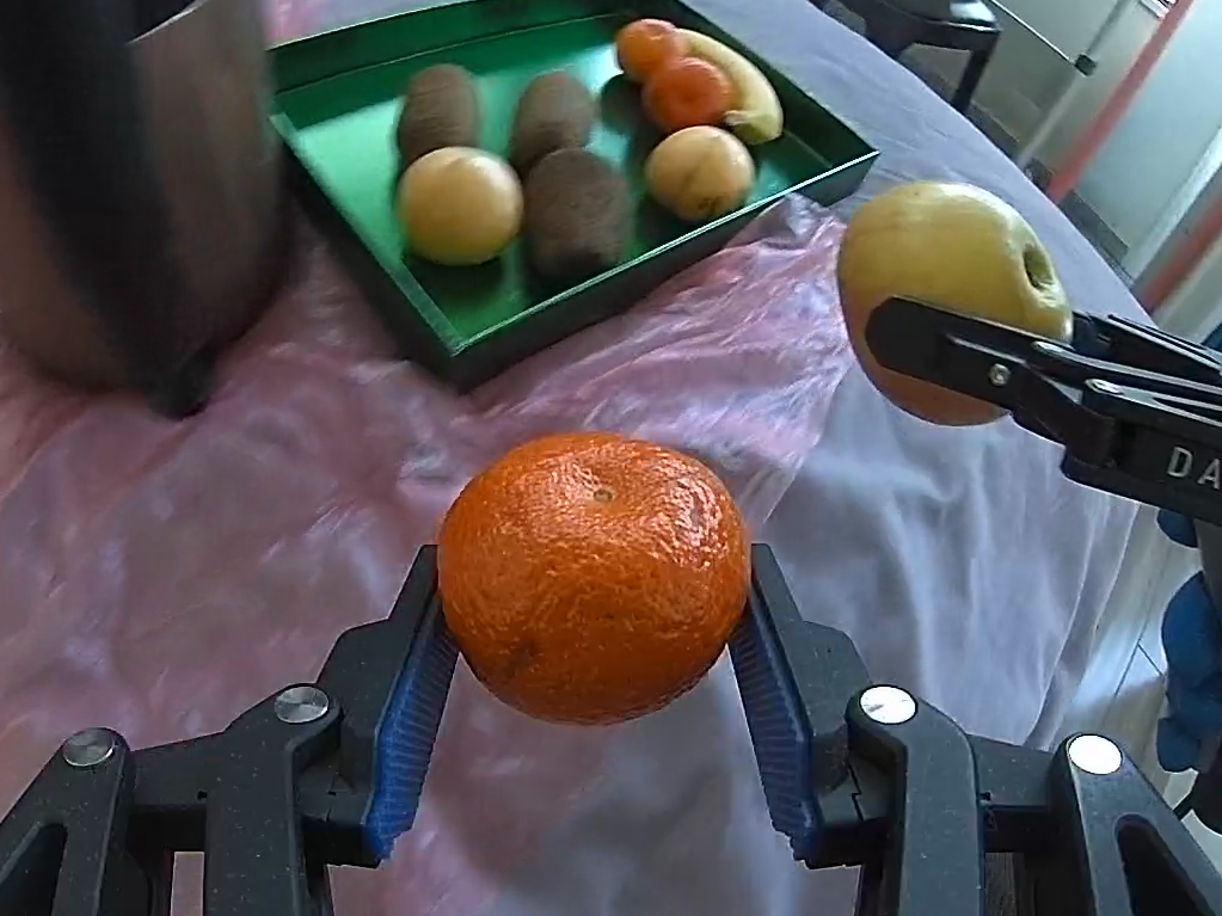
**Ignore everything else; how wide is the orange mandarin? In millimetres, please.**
That'd be about 43 mm.

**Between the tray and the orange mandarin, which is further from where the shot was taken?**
The tray is the more distant one.

